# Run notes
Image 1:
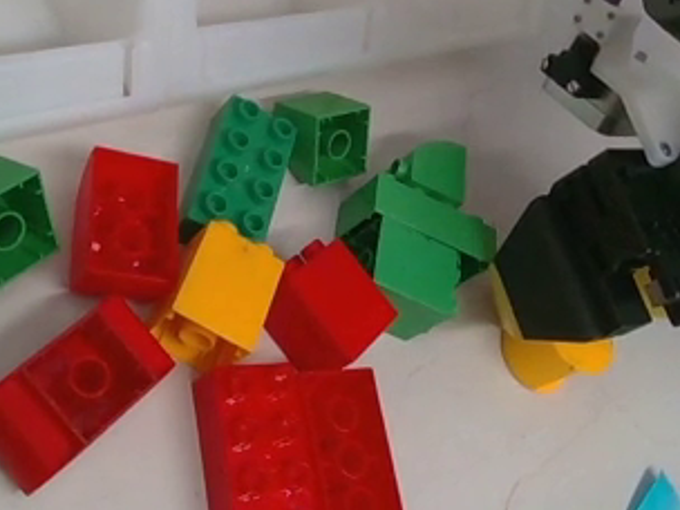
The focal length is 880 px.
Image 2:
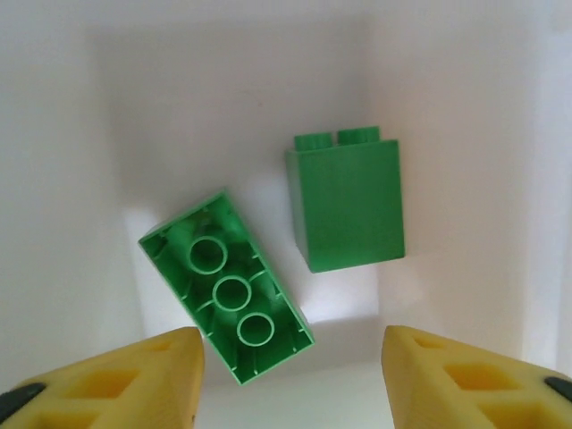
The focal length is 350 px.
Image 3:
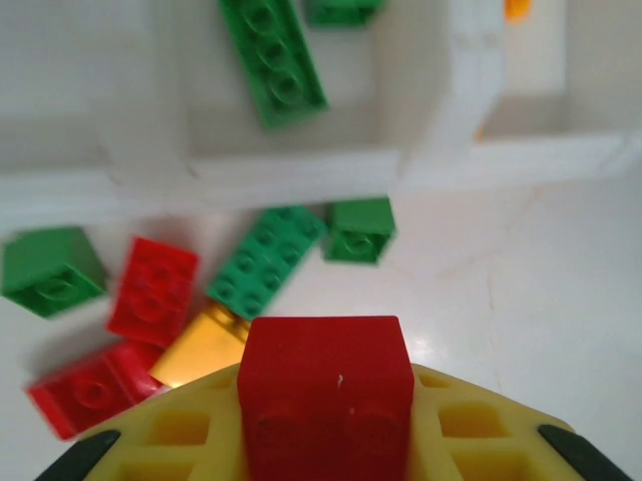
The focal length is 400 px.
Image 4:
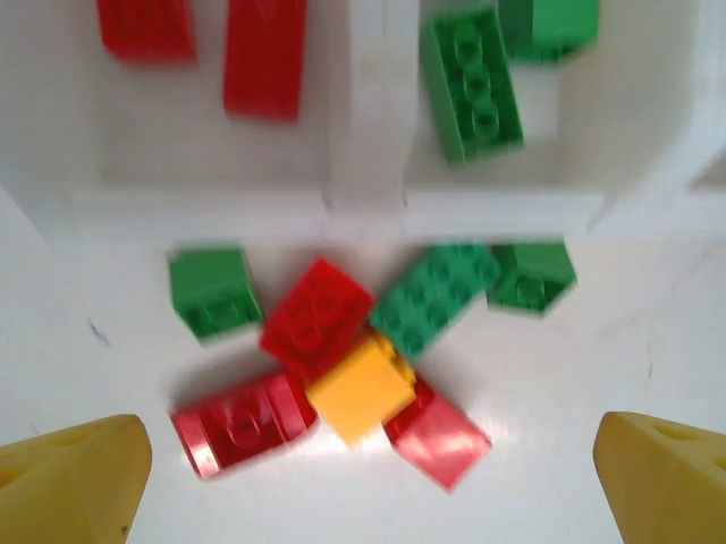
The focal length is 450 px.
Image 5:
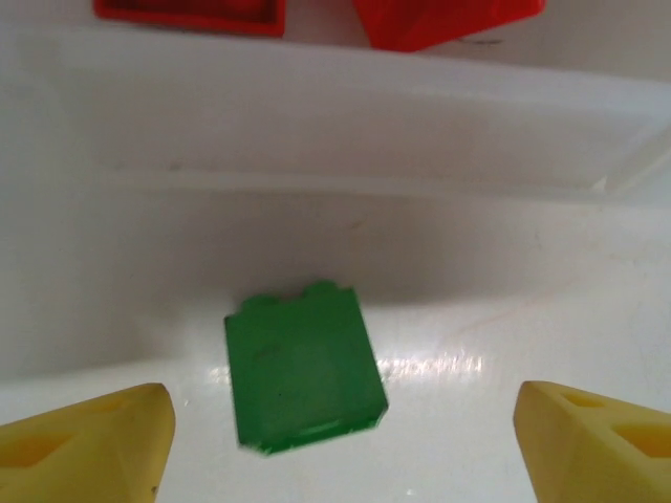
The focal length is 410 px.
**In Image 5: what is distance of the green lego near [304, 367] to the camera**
Its depth is about 9.1 centimetres.

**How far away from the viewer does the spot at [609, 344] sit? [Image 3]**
Looks like 27.8 centimetres.

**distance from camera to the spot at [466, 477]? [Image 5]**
About 13.5 centimetres from the camera.

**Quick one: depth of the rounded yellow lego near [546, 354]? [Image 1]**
It's roughly 38.2 centimetres from the lens.

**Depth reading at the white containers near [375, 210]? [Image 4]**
About 17.6 centimetres from the camera.

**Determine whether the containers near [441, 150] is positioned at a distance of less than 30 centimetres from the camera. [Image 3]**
yes

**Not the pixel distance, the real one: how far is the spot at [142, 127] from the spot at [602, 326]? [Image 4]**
They're about 25.7 centimetres apart.

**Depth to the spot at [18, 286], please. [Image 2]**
Somewhere near 13.4 centimetres.

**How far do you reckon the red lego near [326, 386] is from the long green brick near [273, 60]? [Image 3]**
About 15.5 centimetres, straight-line.

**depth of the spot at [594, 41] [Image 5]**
It's about 10.2 centimetres away.

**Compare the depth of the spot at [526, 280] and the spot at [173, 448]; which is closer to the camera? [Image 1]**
the spot at [173, 448]

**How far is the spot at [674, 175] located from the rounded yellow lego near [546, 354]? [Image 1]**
Close to 10.0 centimetres.

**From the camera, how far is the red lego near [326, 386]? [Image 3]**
Looks like 7.1 centimetres.

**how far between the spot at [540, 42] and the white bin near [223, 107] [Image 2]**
I'd say 11.1 centimetres.

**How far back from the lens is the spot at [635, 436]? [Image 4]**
Roughly 8.1 centimetres.

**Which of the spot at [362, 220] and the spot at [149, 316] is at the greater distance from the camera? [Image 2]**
It's the spot at [149, 316].

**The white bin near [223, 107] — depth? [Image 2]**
Roughly 12.7 centimetres.

